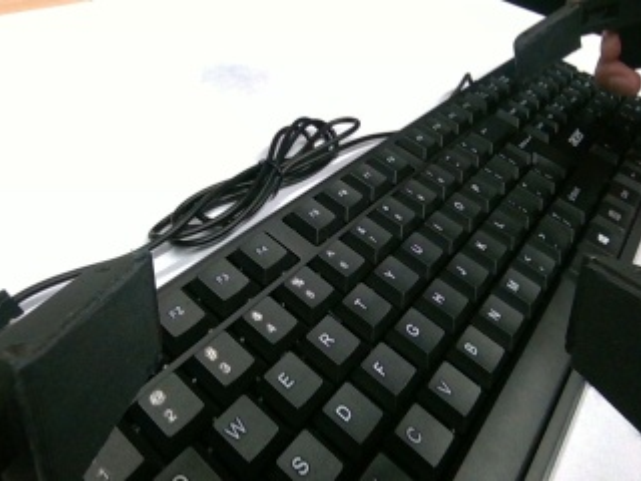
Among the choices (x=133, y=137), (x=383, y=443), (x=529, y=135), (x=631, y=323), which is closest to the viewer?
(x=631, y=323)

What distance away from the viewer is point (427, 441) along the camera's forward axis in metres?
0.121

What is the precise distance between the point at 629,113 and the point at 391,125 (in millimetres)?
174

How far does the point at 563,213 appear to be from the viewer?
20.5 centimetres

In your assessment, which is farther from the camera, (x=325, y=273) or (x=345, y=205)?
(x=345, y=205)

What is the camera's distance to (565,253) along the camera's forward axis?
0.618 ft

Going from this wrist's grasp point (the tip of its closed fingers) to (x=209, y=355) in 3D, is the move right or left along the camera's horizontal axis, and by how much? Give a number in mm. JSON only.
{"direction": "left", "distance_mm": 44}

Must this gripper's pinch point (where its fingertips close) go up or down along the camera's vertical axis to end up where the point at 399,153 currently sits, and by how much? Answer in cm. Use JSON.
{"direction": "up", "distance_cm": 5.0}

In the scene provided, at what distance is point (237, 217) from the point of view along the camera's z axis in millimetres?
185

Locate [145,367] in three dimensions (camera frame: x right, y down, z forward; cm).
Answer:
(-3.3, 2.4, 8.1)

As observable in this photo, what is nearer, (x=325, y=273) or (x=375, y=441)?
(x=375, y=441)

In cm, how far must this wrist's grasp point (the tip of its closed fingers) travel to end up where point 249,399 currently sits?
5.0

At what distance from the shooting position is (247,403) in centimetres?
12.0

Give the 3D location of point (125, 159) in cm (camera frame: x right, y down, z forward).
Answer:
(-9.6, -4.0, 21.2)

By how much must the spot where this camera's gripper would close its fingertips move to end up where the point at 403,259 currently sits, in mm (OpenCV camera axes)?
(21, 1, 56)

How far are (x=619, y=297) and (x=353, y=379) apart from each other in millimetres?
78

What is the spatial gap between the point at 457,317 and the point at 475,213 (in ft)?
0.193

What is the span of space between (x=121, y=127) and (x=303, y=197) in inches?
4.57

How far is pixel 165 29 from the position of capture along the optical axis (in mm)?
318

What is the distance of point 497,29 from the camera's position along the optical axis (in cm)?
43.2

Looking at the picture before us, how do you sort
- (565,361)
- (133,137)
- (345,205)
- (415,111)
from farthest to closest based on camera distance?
(415,111) > (133,137) > (345,205) > (565,361)

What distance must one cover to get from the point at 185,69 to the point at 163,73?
0.015 m

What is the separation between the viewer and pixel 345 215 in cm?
17.9

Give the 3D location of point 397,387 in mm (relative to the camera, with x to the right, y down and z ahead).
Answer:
(23, 44, 130)

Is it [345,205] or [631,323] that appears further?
[345,205]

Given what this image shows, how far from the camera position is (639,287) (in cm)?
7.2
